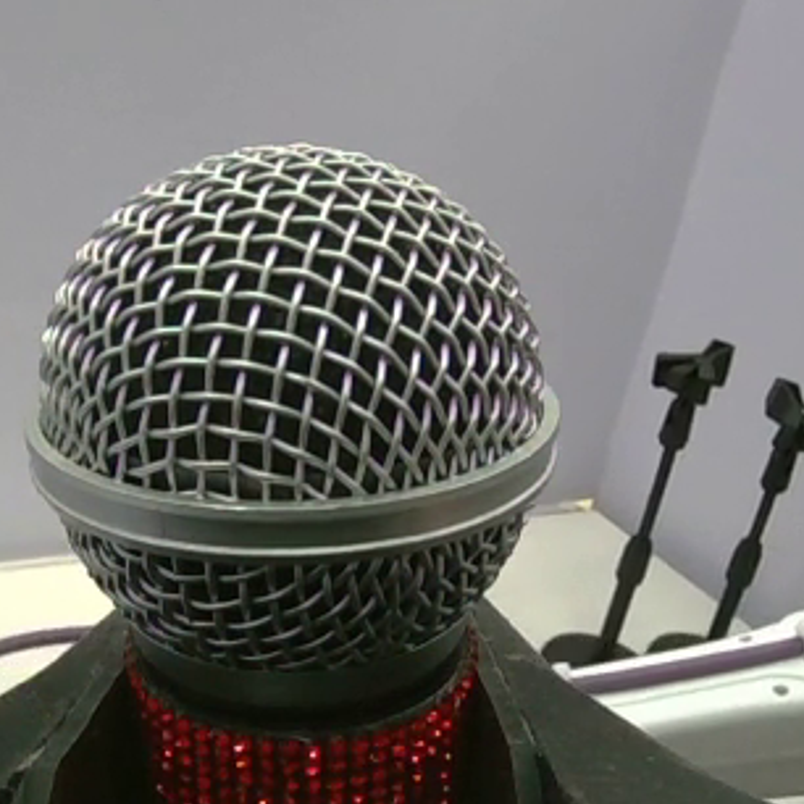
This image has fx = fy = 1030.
width of the silver-grey microphone located at (295, 421): 0.05 m.
